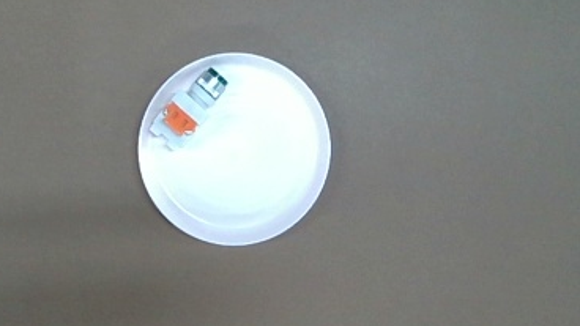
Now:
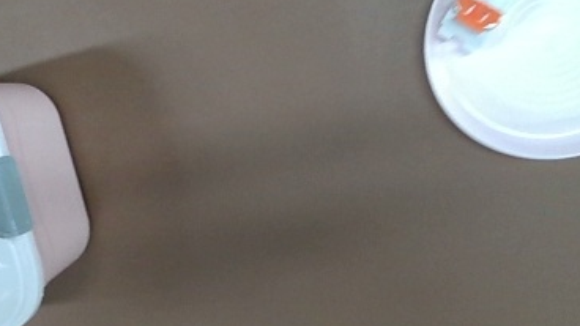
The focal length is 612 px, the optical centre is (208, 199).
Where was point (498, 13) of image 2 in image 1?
[195, 123]
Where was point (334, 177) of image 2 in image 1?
[52, 236]
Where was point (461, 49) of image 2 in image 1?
[166, 146]
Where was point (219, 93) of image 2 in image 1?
out of view
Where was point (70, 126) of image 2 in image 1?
out of view
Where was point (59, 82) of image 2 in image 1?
out of view
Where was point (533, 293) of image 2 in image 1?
out of view
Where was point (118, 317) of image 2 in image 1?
out of view
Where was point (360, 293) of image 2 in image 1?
out of view
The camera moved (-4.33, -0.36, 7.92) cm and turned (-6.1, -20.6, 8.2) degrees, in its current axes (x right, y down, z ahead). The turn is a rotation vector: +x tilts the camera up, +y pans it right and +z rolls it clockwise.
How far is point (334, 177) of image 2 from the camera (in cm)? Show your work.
Same point in image 1: (52, 236)
Lens distortion: small
Corrected for the turn = (52, 236) rotated by (6.1, 20.6, -8.2) degrees = (277, 176)
Disparity in x = 277 - 334 = -57 px
Pixels from centre = 277 - 208 = 69 px
Depth = (focal length * move right - pixels from centre * move ahead) / disparity = (612 * (-4.33) - 69 * 7.92) / (-57) = (-2649.96 - 546.48) / (-57) = -3196.44 / (-57) = 56.1 cm
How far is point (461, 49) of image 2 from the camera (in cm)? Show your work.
Same point in image 1: (166, 146)
Lens distortion: small
Corrected for the turn = (166, 146) rotated by (6.1, 20.6, -8.2) degrees = (379, 66)
Disparity in x = 379 - 461 = -82 px
Pixels from centre = 379 - 208 = 171 px
Depth = (focal length * move right - pixels from centre * move ahead) / disparity = (612 * (-4.33) - 171 * 7.92) / (-82) = (-2649.96 - 1354.32) / (-82) = -4004.28 / (-82) = 48.8 cm
